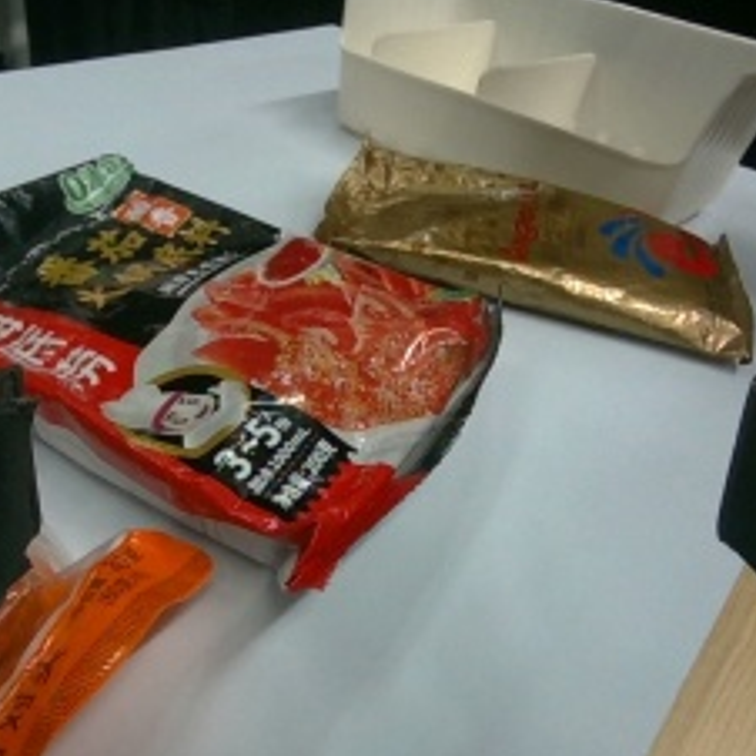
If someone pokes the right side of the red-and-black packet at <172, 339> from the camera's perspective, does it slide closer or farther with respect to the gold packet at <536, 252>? Farther
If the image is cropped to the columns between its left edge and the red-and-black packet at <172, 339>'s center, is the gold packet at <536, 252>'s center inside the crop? No
